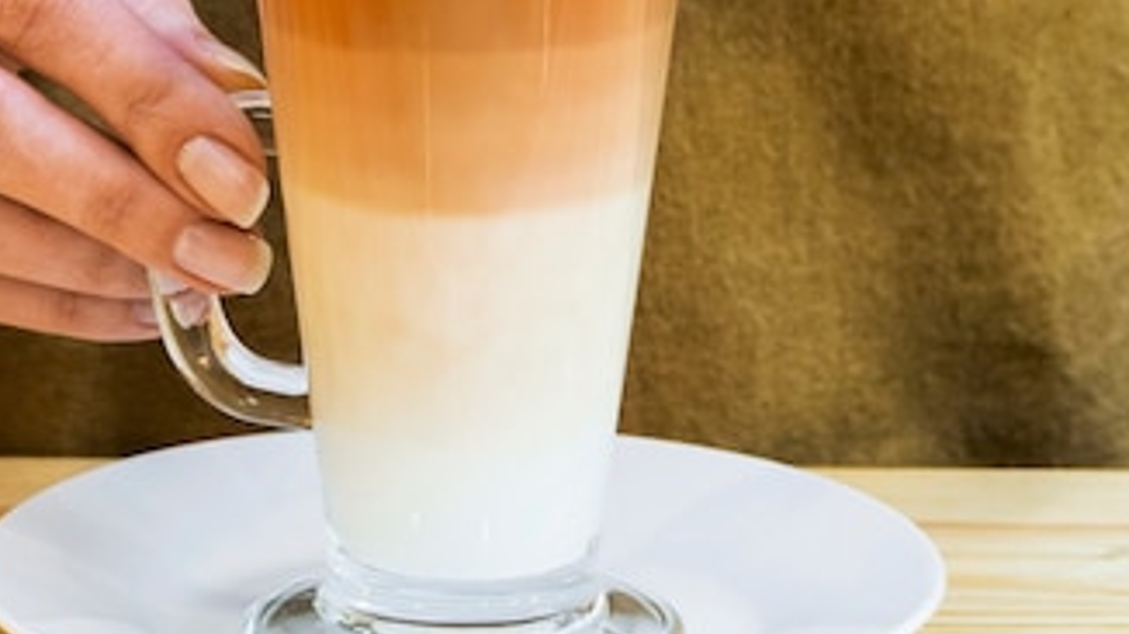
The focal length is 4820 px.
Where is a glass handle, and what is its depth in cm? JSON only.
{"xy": [226, 348], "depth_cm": 79.2}
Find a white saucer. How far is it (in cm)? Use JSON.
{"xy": [264, 531], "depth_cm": 81.0}
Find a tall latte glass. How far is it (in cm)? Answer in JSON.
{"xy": [458, 157], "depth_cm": 74.0}
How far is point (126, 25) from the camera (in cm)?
77.8
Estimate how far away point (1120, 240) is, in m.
0.926
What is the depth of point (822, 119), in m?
0.916
